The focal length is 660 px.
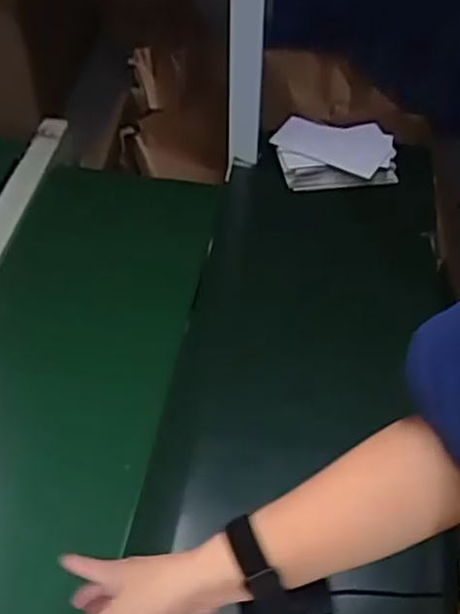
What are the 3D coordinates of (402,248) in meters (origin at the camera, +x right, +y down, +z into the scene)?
(0.300, -0.091, 1.175)

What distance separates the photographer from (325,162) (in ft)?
3.147

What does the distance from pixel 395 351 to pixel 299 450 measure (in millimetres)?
731

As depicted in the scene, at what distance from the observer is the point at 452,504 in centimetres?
40.6

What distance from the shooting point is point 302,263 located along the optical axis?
3.713ft

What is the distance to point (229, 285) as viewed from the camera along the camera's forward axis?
110.6cm

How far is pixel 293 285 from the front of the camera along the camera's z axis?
116.5 centimetres

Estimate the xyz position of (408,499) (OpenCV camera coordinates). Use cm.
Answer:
(11.5, 12.2, 40.2)

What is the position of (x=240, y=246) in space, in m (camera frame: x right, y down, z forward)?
(0.020, -0.080, 1.047)

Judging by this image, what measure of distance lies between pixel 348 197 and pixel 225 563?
728 millimetres

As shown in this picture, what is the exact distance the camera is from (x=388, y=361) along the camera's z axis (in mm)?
1333

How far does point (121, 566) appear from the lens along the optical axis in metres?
0.448

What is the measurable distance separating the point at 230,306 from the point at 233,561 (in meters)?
0.743

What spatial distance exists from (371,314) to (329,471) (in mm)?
871

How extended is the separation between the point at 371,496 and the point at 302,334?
856mm

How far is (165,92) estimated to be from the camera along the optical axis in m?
1.158

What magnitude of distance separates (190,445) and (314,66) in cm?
89.0

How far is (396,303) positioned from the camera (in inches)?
49.62
